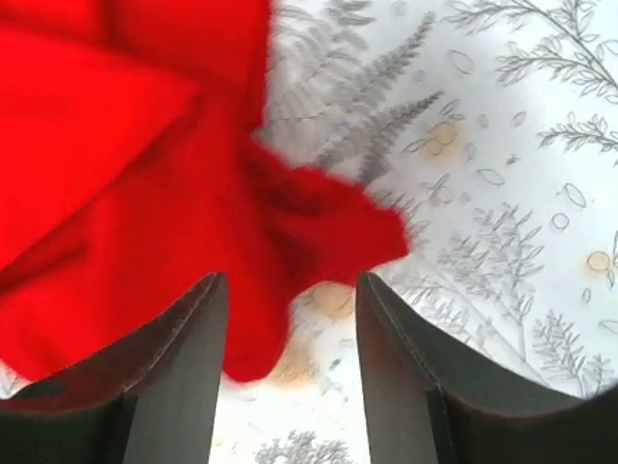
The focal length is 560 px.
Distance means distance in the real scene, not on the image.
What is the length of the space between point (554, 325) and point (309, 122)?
0.423ft

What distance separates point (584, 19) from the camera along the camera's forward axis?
0.636 ft

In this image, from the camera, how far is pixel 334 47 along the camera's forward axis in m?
0.211

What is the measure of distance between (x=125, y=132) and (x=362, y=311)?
0.109 metres

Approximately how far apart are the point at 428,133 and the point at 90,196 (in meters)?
0.129

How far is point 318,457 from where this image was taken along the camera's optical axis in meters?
0.274

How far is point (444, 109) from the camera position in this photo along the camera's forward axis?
21.2 centimetres

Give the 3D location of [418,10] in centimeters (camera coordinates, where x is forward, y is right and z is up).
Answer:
(20.2, 4.0, 8.0)

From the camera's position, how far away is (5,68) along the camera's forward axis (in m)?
0.189

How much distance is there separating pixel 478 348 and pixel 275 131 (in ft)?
0.409

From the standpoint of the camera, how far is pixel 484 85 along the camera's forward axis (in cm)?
20.7

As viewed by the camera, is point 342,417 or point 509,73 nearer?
point 509,73

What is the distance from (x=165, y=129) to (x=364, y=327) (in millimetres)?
106

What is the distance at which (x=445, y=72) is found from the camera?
0.207 metres

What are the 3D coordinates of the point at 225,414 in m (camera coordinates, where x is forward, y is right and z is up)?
(0.276, -0.041, -0.089)

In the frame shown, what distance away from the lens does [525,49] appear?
0.200 m

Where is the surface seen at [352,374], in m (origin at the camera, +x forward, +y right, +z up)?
(0.256, 0.019, -0.064)

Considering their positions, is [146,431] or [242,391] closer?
[146,431]

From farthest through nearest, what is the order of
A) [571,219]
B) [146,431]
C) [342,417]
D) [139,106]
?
[342,417] → [571,219] → [139,106] → [146,431]

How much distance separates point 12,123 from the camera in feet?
0.646

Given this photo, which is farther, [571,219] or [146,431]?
[571,219]

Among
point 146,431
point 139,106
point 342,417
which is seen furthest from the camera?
point 342,417

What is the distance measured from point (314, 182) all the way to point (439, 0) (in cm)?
8.0
